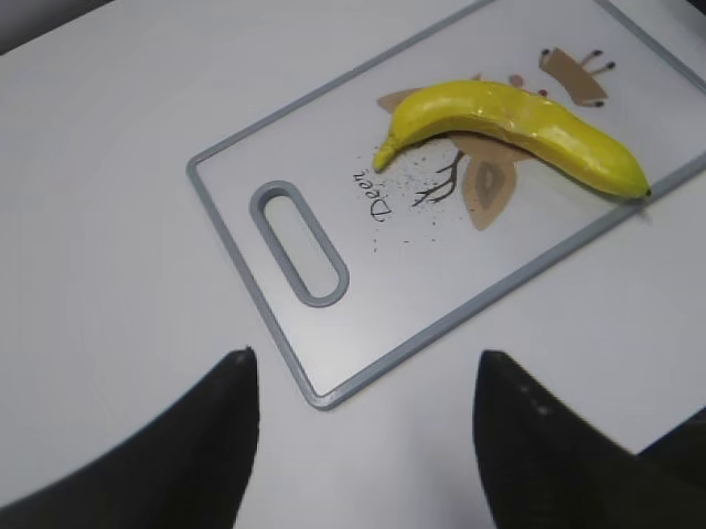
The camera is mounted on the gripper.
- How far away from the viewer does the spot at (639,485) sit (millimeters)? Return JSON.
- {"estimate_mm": 70}
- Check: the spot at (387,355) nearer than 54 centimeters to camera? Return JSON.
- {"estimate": true}
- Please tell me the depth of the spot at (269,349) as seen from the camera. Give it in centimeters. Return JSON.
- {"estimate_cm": 37.2}
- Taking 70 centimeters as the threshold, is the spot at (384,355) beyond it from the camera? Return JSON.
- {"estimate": false}
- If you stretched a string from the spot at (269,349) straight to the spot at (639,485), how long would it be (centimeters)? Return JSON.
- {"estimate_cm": 31.9}
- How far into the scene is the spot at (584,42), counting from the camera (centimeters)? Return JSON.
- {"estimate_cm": 43.1}
